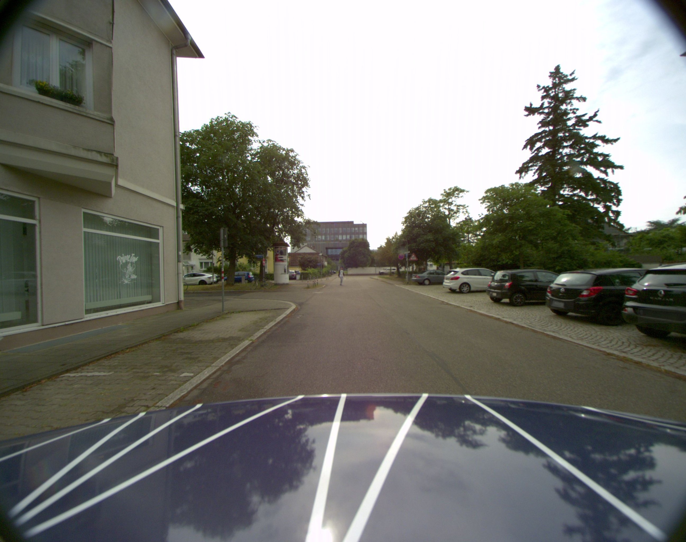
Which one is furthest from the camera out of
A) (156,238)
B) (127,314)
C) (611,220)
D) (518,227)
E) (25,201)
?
(611,220)

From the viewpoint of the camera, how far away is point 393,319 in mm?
7864

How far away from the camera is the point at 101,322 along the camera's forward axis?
20.2 feet

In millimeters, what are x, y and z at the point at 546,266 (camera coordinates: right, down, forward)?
(18855, -635, 22491)

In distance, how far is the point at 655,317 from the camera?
4.63m

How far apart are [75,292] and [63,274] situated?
49 centimetres

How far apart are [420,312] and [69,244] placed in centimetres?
1017

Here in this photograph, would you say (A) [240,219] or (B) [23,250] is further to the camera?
(A) [240,219]

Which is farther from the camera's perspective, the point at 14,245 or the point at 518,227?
the point at 518,227

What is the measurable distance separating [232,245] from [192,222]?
17.9 ft

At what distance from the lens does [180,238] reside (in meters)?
9.12

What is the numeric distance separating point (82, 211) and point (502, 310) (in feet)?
43.8

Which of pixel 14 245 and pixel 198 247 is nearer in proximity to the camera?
pixel 14 245

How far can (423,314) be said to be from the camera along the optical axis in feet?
29.5

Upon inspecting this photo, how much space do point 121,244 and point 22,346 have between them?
3.35m

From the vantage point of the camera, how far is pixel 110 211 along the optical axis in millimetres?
6439

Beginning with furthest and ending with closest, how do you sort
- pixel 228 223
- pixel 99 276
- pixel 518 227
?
pixel 228 223 > pixel 518 227 > pixel 99 276

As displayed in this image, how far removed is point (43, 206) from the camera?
499cm

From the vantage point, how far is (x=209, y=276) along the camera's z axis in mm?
27396

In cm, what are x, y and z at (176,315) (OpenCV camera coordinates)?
(-598, 149, 860)

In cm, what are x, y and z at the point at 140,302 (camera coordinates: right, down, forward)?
(-643, 89, 759)

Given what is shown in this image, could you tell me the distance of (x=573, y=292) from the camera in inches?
265

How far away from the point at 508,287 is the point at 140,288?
1339 centimetres
